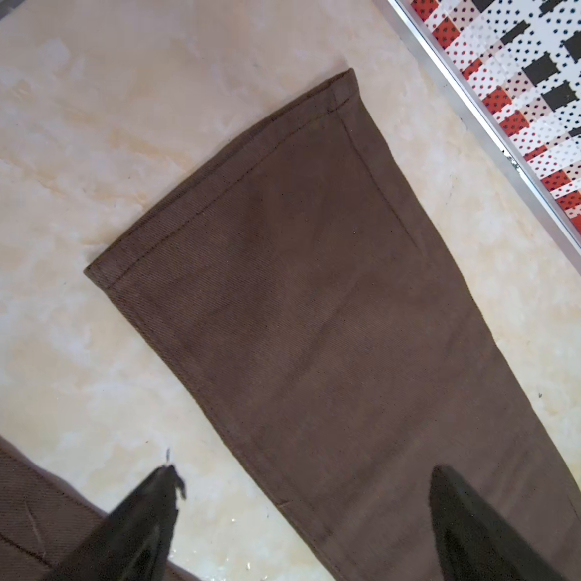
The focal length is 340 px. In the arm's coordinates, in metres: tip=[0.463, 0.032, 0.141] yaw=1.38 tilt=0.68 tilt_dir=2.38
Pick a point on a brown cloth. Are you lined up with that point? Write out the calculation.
Brown cloth: at (285, 279)
Where the gripper would land, going straight down: (220, 399)
Offset right in the picture ≈ 0.041 m
Offset up in the picture ≈ 0.073 m
Picture right, in the arm's axes = (cos(yaw), sin(yaw)) = (cos(1.38), sin(1.38)) = (0.190, 0.982)
Picture up, in the arm's axes = (-sin(yaw), cos(yaw)) = (-0.982, 0.190)
Move = offset right × picture right + offset up × picture up = 0.041 × (0.190, 0.982) + 0.073 × (-0.982, 0.190) = (-0.064, 0.054) m
Goal = tip + move = (0.463, 0.032) + (-0.064, 0.054) = (0.399, 0.086) m
Length of the move = √((-0.064)² + 0.054²) = 0.084 m
Lined up (within 0.02 m)? 0.084 ≥ 0.02, so no
